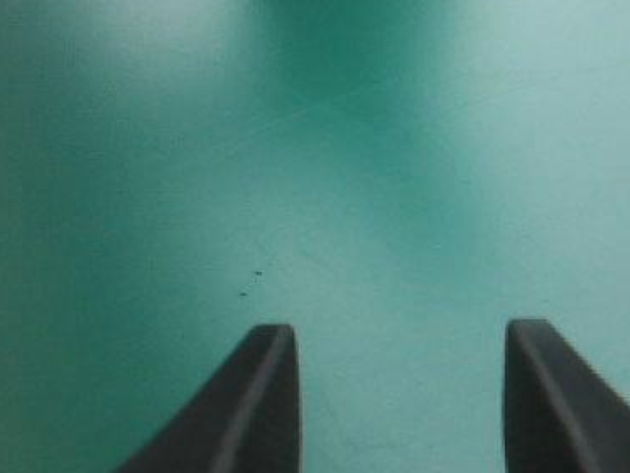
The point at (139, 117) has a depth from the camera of 0.518 m.
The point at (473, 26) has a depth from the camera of 0.521 m.
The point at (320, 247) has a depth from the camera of 0.418 m.
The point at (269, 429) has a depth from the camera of 0.101 m.
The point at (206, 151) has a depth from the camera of 0.485 m.
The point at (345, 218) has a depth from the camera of 0.428 m.
